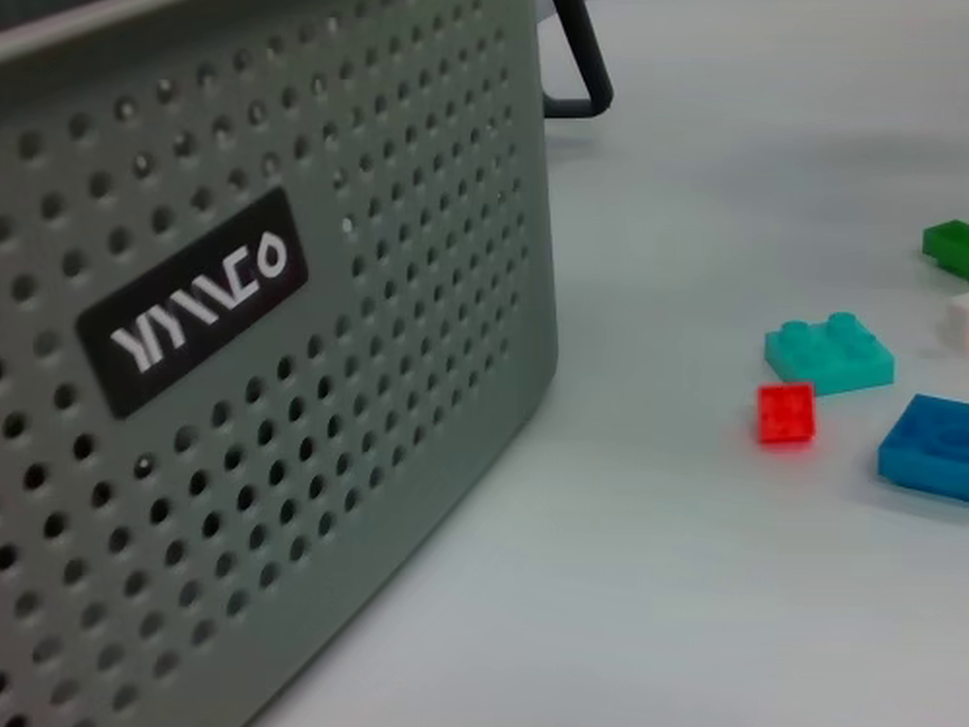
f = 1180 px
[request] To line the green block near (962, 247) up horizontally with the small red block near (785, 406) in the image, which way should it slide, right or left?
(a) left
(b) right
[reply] (a) left
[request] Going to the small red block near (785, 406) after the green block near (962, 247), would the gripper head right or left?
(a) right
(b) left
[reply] (b) left
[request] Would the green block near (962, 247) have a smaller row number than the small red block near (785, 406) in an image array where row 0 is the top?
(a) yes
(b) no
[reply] (a) yes
